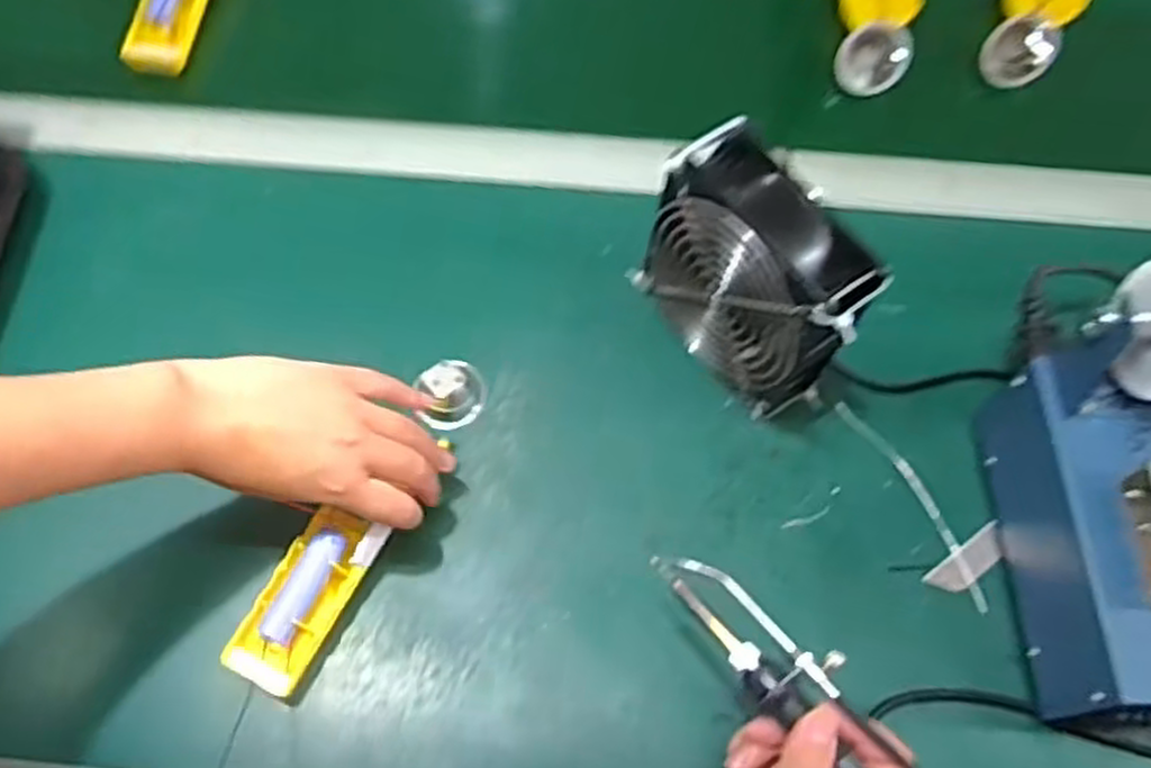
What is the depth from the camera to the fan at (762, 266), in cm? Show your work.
Opposite edges: (668, 161), (842, 348)
Actual size across the line of sight ~ 14.4 cm
Size in pixels = sqrt((842 - 668)**2 + (348 - 161)**2) = 255 px
Focal length ~ 860 px
Depth = focal length * actual size / size in pixels = 860 * 14.4 / 255 = 48.6 cm
